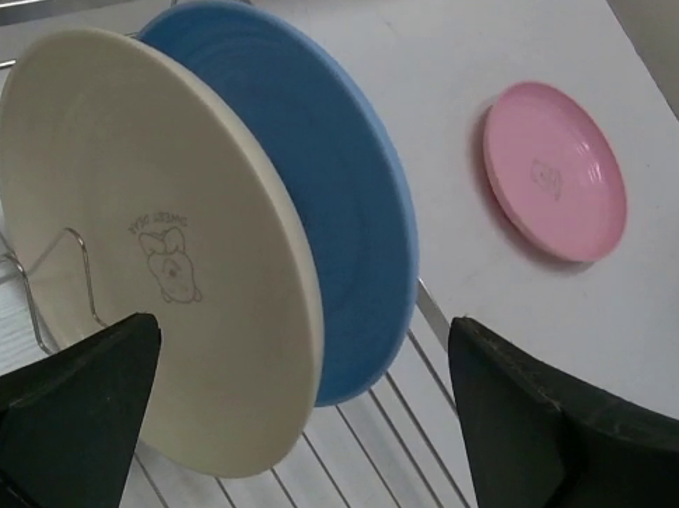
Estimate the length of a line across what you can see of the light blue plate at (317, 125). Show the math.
Physical size ≈ 16.2 cm
Edge pixels: (221, 0), (394, 354)
Apparent size = √((394 - 221)² + (354 - 0)²) = 394 px
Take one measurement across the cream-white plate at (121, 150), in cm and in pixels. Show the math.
Physical size ≈ 18.1 cm
Edge pixels: (32, 47), (298, 433)
Apparent size = √((298 - 32)² + (433 - 47)²) = 469 px
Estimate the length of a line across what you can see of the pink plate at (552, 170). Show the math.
Physical size ≈ 19.9 cm
Edge pixels: (504, 92), (605, 255)
Apparent size = √((605 - 504)² + (255 - 92)²) = 192 px
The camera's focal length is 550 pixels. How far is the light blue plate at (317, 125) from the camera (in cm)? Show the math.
Depth = focal length · physical size / apparent size = 550 · 16.2 / 394 = 22.6 cm
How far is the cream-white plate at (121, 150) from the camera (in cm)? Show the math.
Depth = focal length · physical size / apparent size = 550 · 18.1 / 469 = 21.2 cm
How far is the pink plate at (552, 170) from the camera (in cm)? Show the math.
Depth = focal length · physical size / apparent size = 550 · 19.9 / 192 = 57.0 cm
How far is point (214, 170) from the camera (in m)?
0.19
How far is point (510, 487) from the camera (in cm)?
9.8
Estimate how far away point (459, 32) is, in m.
0.59
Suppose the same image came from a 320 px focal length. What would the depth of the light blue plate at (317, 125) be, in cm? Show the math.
Depth = focal length · physical size / apparent size = 320 · 16.2 / 394 = 13.2 cm
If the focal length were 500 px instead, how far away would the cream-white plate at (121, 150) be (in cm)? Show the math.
Depth = focal length · physical size / apparent size = 500 · 18.1 / 469 = 19.3 cm
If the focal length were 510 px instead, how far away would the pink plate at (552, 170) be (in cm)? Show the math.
Depth = focal length · physical size / apparent size = 510 · 19.9 / 192 = 52.9 cm
